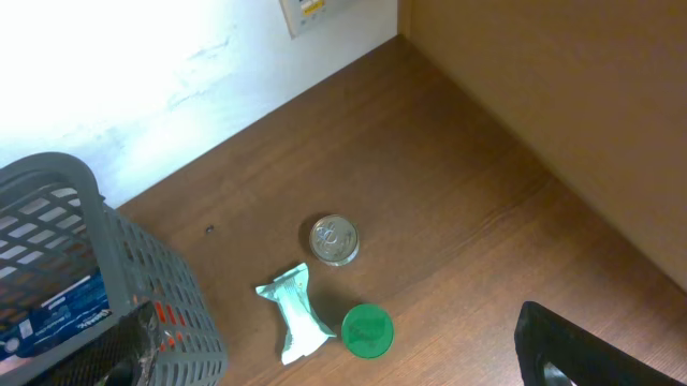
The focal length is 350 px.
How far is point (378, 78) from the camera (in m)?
0.688
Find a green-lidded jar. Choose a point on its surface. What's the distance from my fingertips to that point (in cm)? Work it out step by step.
Where the fingertips would meet: pixel (339, 319), depth ≈ 9.5 cm
Green-lidded jar: pixel (368, 323), depth ≈ 43.6 cm
Forward = object depth - fingertip depth = 43.6 - 9.5 = 34.1 cm
Right of the fingertips ≈ 3.6 cm
Down from the fingertips ≈ 13.0 cm
Distance = √(forward² + right² + down²) = √(34.1² + 3.6² + 13.0²) = 36.7 cm
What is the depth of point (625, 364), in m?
0.063
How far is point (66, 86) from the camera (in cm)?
43.1
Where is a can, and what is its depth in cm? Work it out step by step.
Pixel: (335, 240)
Opposite edges: (334, 214), (334, 265)
Size in the image = 265 - 214 = 51 px
Real size ≈ 7.8 cm
Distance = focal length × real size / size in the image = 350 × 7.8 / 51 = 53.5 cm
